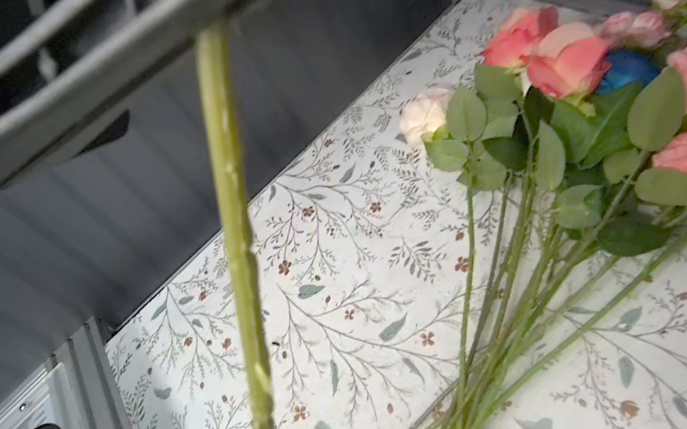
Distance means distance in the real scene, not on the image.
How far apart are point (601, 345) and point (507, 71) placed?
28.0 cm

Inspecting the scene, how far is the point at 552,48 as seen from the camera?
485 millimetres

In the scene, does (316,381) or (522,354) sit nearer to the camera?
(522,354)

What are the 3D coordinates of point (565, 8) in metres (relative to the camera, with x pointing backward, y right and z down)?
(-0.687, 0.278, -0.248)

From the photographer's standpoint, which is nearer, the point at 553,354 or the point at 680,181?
the point at 680,181

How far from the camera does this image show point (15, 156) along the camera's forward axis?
0.069 m

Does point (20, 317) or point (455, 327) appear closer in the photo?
point (455, 327)

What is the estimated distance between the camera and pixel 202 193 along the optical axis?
2.383 ft

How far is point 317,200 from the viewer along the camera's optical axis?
658mm

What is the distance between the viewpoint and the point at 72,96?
61 mm

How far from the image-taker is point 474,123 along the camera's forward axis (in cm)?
56.9

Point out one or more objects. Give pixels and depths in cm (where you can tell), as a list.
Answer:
- flowers [625,118]: 45.7 cm
- stem [262,385]

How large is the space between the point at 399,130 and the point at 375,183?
0.257 feet

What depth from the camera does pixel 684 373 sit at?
41.5cm

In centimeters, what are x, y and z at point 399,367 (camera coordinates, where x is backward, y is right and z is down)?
(-49.9, 4.9, 13.3)

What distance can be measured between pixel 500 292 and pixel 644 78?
0.214 meters

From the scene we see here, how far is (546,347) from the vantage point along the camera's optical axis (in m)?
0.461

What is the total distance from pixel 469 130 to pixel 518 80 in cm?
7.1
